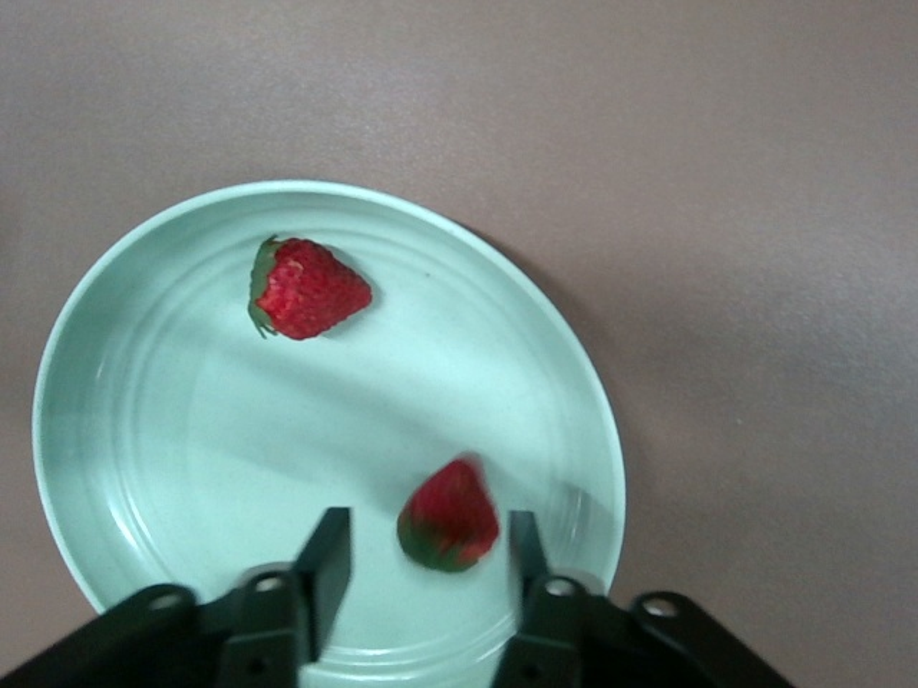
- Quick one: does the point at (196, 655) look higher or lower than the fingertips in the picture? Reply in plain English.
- The point at (196, 655) is lower in the picture.
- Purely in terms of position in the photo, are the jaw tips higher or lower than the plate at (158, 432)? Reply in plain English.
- In the photo, the jaw tips appear lower than the plate at (158, 432).
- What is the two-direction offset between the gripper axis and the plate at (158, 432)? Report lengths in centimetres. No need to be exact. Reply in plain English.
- The in-plane displacement from the gripper axis to the plate at (158, 432) amounts to 10 cm to the left and 3 cm up.
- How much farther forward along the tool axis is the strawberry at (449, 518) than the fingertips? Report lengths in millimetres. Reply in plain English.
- Projected onto the approach axis, the distance from the fingertips to the strawberry at (449, 518) comes to 15 mm.
